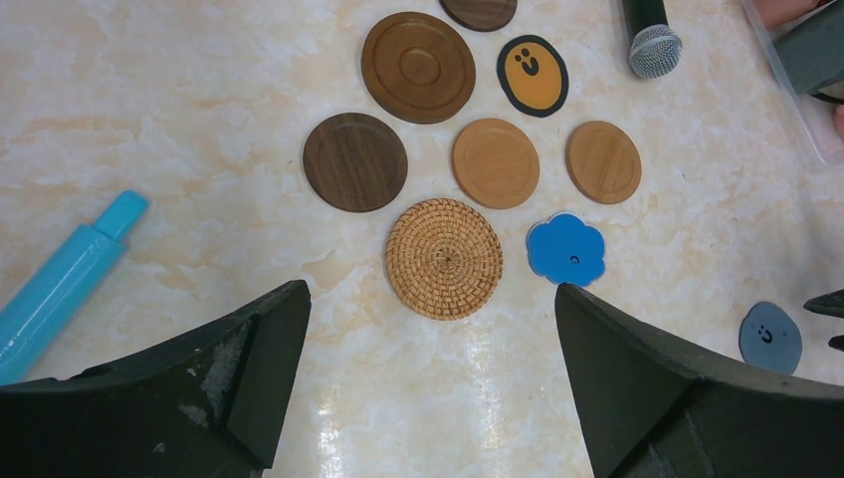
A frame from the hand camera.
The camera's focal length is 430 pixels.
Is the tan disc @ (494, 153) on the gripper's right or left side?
Going by the photo, right.
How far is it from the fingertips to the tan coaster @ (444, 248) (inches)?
Distance is 9.1 inches.
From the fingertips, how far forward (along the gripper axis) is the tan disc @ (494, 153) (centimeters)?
Approx. 24.7 centimeters.
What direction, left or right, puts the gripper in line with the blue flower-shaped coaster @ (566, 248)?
Right, as far as I can tell.
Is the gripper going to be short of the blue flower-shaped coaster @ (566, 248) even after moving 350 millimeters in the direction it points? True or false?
False
